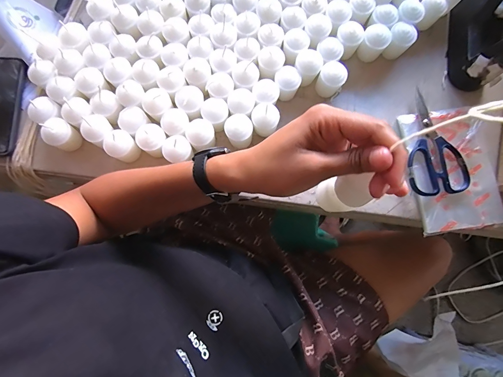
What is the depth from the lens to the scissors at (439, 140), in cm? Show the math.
Opposite edges: (416, 88), (463, 191)
True size parallel to the image plane: about 16.8 cm
Apparent size = sqrt((463 - 416)^2 + (191 - 88)^2) = 113 px
Focal length: about 290 px
Distance = focal length * true size / apparent size = 290 * 16.8 / 113 = 43.1 cm
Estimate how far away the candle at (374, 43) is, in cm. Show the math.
Opposite edges: (386, 26), (359, 59)
True size parallel to the image plane: about 6.5 cm
Apparent size = sqrt((386 - 359)^2 + (59 - 26)^2) = 43 px
Distance = focal length * true size / apparent size = 290 * 6.5 / 43 = 43.8 cm
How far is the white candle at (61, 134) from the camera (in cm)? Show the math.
Opposite edges: (43, 123), (77, 149)
True size parallel to the image plane: about 6.0 cm
Apparent size = sqrt((77 - 43)^2 + (149 - 123)^2) = 43 px
Distance = focal length * true size / apparent size = 290 * 6.0 / 43 = 40.5 cm
